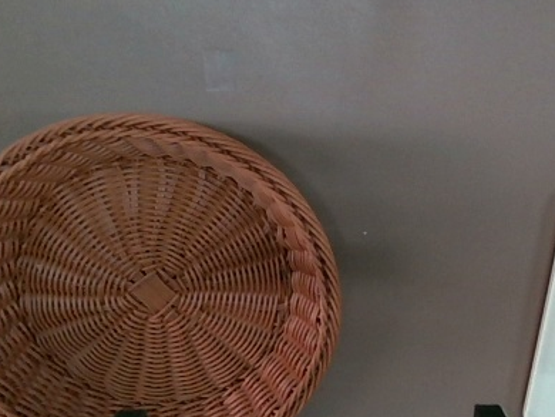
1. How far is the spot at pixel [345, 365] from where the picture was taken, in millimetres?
503
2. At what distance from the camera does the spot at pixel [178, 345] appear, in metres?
0.483
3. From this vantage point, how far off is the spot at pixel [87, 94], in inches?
17.5
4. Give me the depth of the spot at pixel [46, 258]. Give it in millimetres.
465
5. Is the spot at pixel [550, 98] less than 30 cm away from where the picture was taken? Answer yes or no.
no
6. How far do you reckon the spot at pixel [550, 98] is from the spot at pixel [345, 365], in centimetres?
29.6
